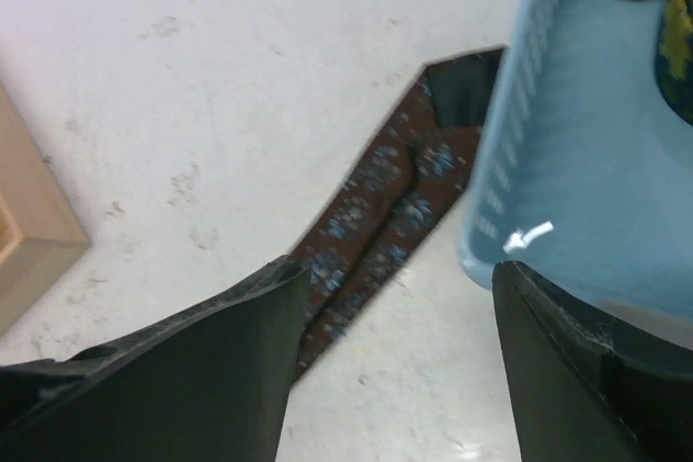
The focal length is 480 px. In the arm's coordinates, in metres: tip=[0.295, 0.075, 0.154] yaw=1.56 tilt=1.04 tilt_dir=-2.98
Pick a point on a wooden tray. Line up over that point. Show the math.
Wooden tray: at (15, 235)
Going straight down, the gripper lands at: (472, 271)
Error right in the image ≈ -0.318 m
Error up in the image ≈ 0.027 m
Image right, in the arm's axes = (cos(yaw), sin(yaw)) = (cos(1.56), sin(1.56)) = (0.011, 1.000)
Image up, in the arm's axes = (-sin(yaw), cos(yaw)) = (-1.000, 0.011)
Move = error right * image right + error up * image up = -0.318 * (0.011, 1.000) + 0.027 * (-1.000, 0.011) = (-0.030, -0.318) m
Goal = tip + move = (0.295, 0.075) + (-0.030, -0.318) = (0.265, -0.243) m
Length of the move = sqrt((-0.030)^2 + (-0.318)^2) = 0.319 m
Lined up to begin with (within 0.02 m)? 0.319 >= 0.02, so no
